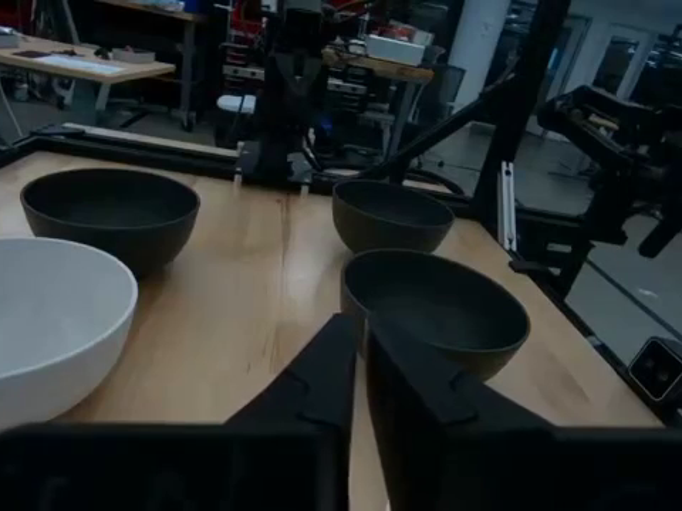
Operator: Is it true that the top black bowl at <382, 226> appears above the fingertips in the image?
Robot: Yes.
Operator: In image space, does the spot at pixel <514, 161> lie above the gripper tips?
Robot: Yes.
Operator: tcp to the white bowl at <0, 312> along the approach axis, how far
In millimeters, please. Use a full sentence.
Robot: The approach depth from the fingertips to the white bowl at <0, 312> is about 179 millimeters.
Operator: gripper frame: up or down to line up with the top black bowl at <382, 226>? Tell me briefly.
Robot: The gripper should go down.
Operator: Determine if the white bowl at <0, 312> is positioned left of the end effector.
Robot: yes
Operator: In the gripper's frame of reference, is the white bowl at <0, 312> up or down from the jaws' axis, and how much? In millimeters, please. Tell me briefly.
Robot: The gripper should go 83 millimeters down.
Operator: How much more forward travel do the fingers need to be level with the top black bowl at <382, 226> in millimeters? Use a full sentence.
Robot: Moving straight along its axis, the tool tip reaches the level of the top black bowl at <382, 226> after 377 millimeters.
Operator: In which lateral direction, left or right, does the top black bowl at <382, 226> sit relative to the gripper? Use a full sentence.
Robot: Horizontally, the top black bowl at <382, 226> is offset from the gripper to the right.
